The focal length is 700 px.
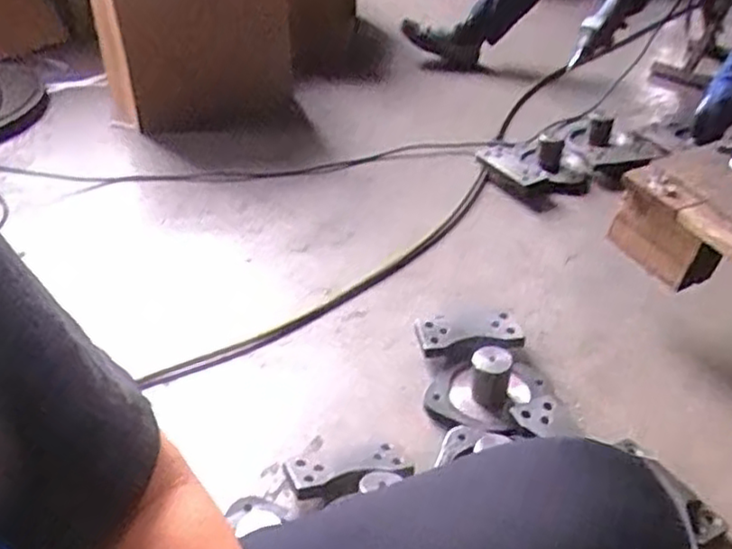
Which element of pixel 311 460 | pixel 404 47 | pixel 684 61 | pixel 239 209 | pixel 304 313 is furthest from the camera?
pixel 404 47

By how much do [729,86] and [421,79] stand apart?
88.3 centimetres

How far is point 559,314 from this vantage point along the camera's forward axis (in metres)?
1.075

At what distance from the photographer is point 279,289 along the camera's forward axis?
3.895 ft

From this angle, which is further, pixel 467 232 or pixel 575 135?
pixel 575 135

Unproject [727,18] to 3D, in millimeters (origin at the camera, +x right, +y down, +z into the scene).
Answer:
(730, -517, 1430)

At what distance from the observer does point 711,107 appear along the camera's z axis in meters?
1.324

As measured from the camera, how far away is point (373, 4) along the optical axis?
2577 millimetres

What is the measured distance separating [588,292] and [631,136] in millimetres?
520

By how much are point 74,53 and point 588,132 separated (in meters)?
1.318

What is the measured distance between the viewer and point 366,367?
100.8cm

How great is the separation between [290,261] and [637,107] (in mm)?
1140

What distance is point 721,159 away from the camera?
2.955 ft

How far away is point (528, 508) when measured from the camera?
1.049ft

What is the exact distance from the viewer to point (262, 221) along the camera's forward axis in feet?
4.194

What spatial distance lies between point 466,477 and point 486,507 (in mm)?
17

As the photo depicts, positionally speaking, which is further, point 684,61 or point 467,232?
point 684,61

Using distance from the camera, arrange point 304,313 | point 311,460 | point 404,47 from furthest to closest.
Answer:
point 404,47
point 304,313
point 311,460

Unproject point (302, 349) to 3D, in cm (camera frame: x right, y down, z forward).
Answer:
(-9.5, 11.3, 105.3)

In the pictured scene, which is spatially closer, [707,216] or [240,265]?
[707,216]

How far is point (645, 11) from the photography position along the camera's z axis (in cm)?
146.7

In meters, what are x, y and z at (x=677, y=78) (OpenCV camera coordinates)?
(0.779, -0.492, 1.770)

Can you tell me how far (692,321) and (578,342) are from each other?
168 millimetres
